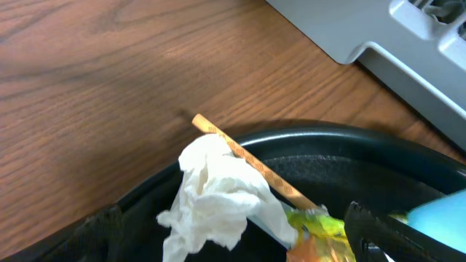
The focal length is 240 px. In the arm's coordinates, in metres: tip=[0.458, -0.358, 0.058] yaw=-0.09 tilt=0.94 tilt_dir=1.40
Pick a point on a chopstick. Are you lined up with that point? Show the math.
Chopstick: at (301, 202)
Going straight down, the gripper lands at: (226, 222)
Gap right in the picture ≈ 0.043 m
Gap up in the picture ≈ 0.012 m
Picture right, in the arm's axes = (cos(yaw), sin(yaw)) = (cos(-0.09), sin(-0.09)) = (0.996, -0.090)
Picture up, in the arm's axes = (-sin(yaw), cos(yaw)) = (0.090, 0.996)
Move = gap right × picture right + gap up × picture up = 0.043 × (0.996, -0.090) + 0.012 × (0.090, 0.996) = (0.044, 0.008) m
Target = tip + move = (0.458, -0.358) + (0.044, 0.008) = (0.502, -0.350) m
Length of the move = √(0.044² + 0.008²) = 0.045 m
Lined up (within 0.02 m)? 0.045 ≥ 0.02, so no
